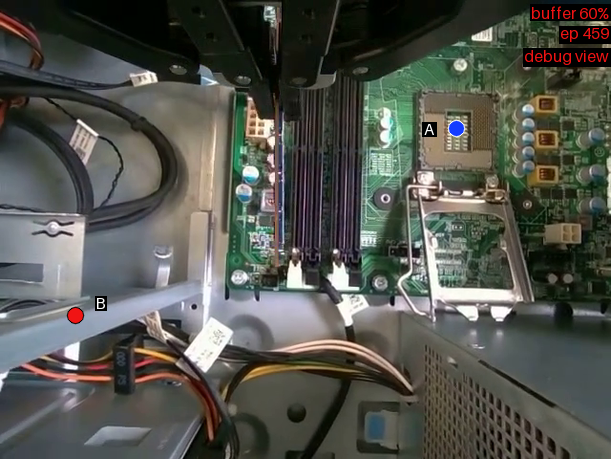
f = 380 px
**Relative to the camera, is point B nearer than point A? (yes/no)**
yes

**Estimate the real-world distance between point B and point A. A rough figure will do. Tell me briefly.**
About 188 mm, straight-line.

